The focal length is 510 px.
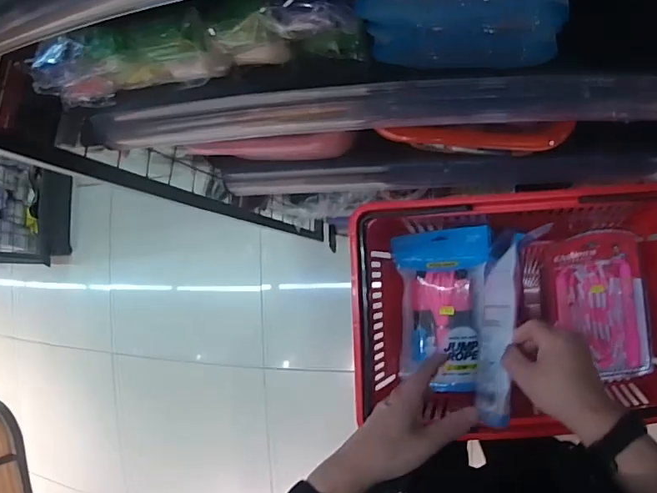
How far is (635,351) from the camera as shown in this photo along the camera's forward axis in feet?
2.09

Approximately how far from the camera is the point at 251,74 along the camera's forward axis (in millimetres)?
419

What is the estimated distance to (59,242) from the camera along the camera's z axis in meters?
1.65

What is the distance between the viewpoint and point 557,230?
83.2 centimetres

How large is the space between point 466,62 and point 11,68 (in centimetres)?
43.9

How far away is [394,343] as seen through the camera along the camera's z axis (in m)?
0.78

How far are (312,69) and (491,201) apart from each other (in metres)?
0.35

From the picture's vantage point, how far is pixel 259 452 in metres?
1.45

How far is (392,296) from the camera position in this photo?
0.76 meters

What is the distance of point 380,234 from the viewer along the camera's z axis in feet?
2.50

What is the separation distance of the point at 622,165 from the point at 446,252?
32.2 centimetres

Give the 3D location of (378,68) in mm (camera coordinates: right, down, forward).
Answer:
(38, -139, 382)

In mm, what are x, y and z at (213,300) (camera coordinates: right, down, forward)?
(-347, 164, 1514)

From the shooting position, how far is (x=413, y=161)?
0.74 meters

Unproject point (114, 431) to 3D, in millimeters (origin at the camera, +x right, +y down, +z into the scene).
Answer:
(-762, 659, 1615)
